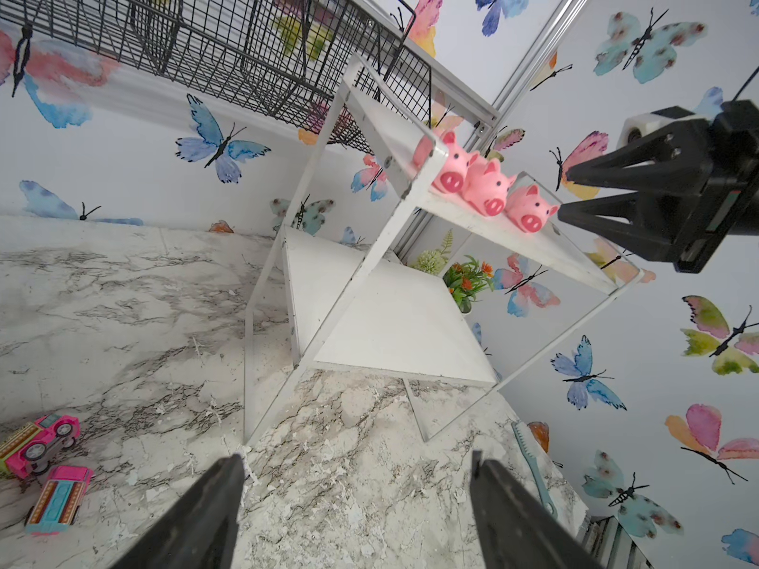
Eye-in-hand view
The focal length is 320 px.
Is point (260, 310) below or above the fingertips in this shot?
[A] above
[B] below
A
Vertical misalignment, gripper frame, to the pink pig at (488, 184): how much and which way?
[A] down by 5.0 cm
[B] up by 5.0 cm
B
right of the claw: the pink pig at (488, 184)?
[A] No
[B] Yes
B
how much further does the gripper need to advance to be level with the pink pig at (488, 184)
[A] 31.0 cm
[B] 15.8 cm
B
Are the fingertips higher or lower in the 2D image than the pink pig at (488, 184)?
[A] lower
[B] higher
A
